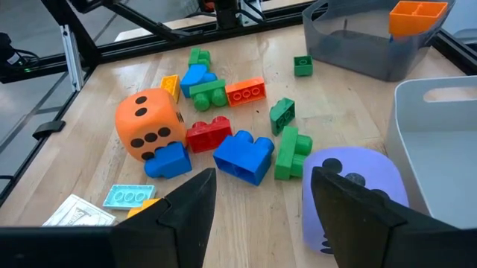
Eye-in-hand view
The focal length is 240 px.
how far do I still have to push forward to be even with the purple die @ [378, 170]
8.5 cm
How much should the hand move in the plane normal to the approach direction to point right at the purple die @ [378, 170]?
right: 10.7 cm and down: 4.5 cm
